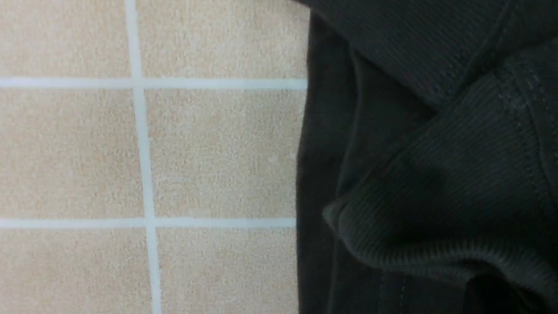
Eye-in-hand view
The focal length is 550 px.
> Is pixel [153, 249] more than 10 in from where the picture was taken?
No
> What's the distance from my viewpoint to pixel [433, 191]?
It's roughly 13.0 cm from the lens.
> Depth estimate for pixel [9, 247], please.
Roughly 16.0 cm from the viewpoint.
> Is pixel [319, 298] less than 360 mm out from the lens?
Yes
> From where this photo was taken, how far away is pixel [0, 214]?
It's roughly 15.8 cm from the lens.
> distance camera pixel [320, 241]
Pixel [320, 241] sits about 15.2 cm away.
